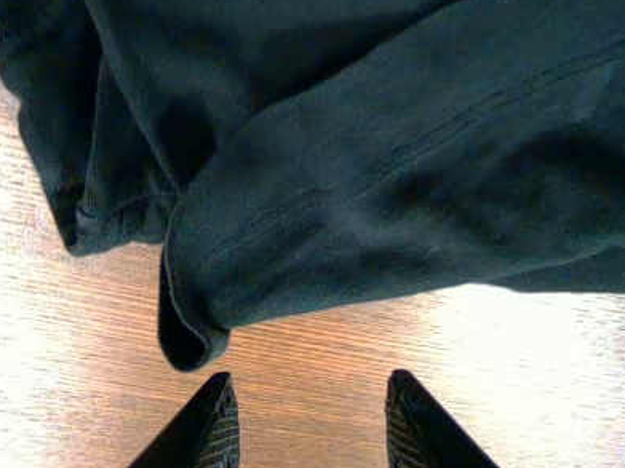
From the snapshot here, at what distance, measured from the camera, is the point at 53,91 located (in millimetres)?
104

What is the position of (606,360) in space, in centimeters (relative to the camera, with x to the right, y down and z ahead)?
(9.5, 4.1, 16.7)

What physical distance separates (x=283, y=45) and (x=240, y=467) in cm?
16.5

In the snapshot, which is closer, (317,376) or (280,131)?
(280,131)

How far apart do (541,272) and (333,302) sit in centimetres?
5.3

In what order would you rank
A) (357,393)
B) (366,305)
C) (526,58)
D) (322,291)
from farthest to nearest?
(357,393) > (366,305) > (322,291) > (526,58)

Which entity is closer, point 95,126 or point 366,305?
point 95,126

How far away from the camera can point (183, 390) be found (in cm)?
17.9

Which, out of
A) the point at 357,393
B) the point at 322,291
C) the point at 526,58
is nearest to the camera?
the point at 526,58

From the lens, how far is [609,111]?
11.0 centimetres

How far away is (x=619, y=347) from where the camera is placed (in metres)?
0.163

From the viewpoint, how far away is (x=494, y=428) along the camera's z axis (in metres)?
0.188

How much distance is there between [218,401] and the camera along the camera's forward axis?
0.265 ft

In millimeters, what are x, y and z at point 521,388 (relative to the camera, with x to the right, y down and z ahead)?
(71, 52, 176)

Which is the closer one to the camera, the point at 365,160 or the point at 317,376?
the point at 365,160

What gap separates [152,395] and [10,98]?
0.108 meters

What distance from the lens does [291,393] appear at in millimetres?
179

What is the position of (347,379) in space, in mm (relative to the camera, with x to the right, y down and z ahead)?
(12, 48, 174)

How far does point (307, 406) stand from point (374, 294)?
0.068 metres

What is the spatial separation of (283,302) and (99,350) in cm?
7.2

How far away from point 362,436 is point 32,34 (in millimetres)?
163

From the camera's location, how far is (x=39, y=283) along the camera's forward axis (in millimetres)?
152

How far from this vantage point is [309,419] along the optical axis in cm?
18.7
